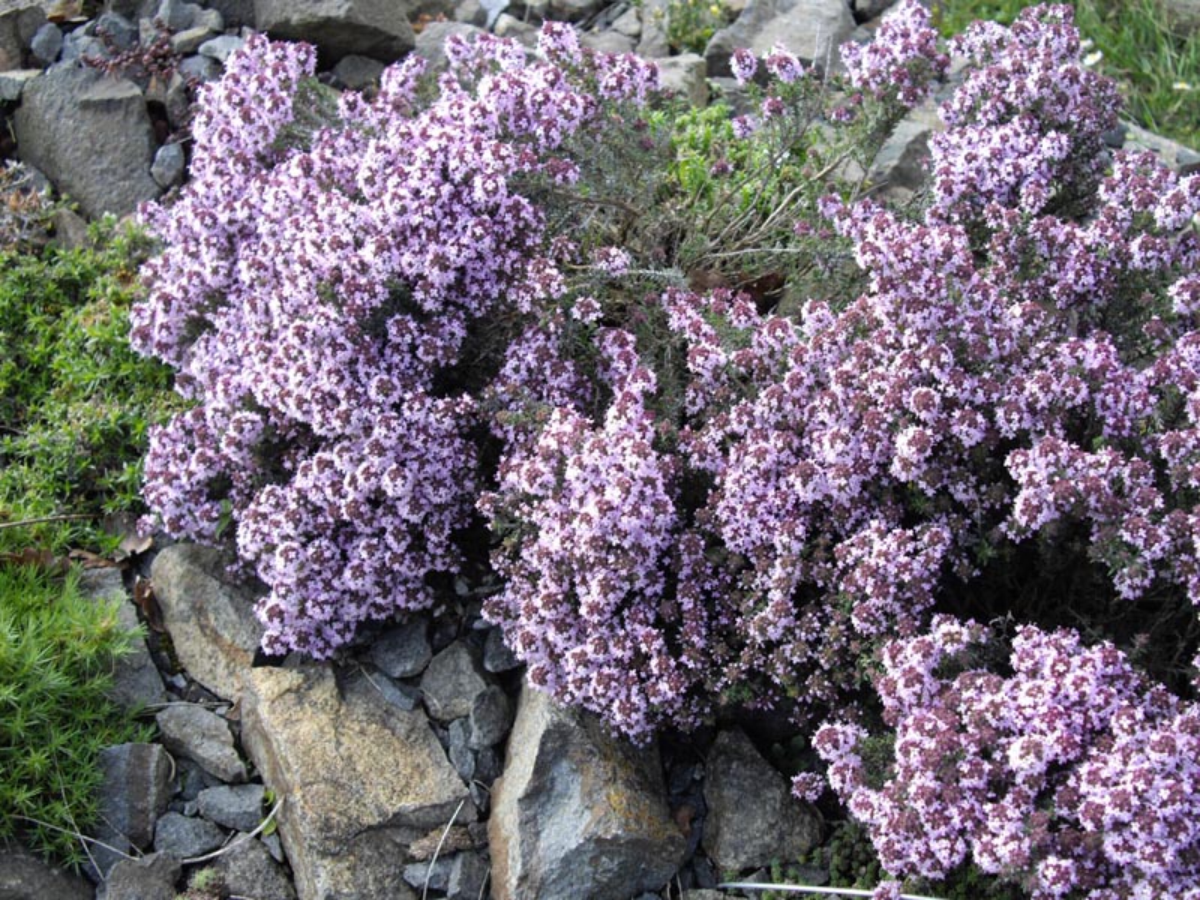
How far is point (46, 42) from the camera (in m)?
1.29
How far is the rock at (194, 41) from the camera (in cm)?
132.0
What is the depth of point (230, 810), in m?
0.83
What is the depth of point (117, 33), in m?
1.31
